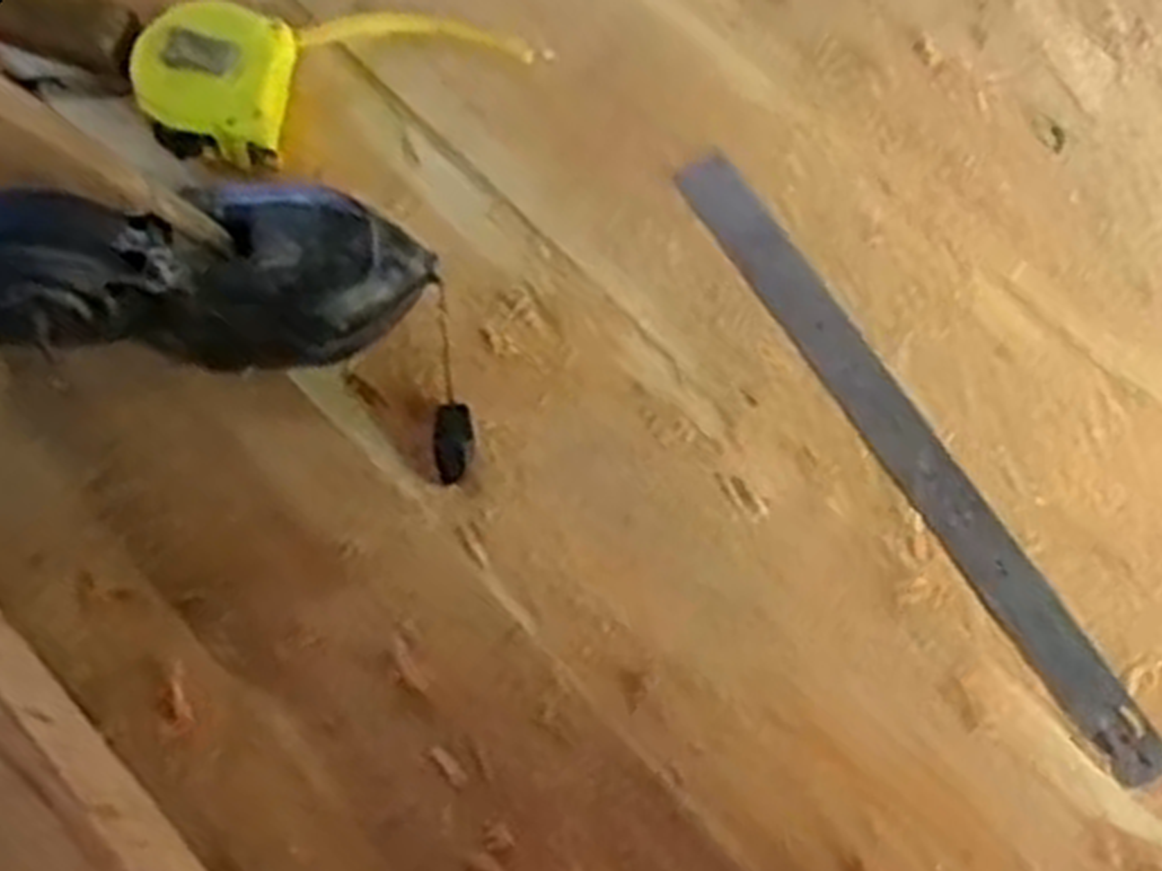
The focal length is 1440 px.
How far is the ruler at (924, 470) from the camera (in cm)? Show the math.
Edge pixels: (692, 161), (1156, 780)
Physical span ≈ 32.2 cm
Apparent span = sqrt((1156 - 692)^2 + (780 - 161)^2) = 774 px
Depth = focal length * physical span / apparent span = 1440 * 32.2 / 774 = 59.9 cm
